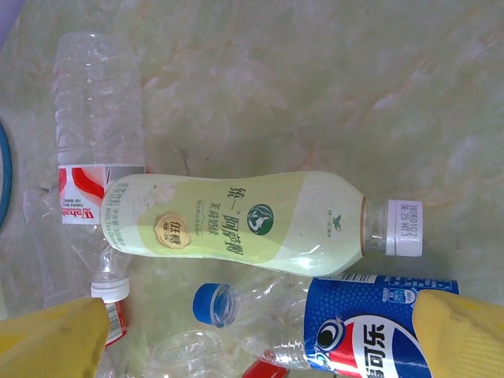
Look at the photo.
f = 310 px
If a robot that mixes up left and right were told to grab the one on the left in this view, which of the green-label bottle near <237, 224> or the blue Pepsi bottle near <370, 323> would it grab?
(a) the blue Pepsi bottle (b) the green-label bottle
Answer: a
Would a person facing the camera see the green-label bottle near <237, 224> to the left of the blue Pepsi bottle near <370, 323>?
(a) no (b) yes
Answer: a
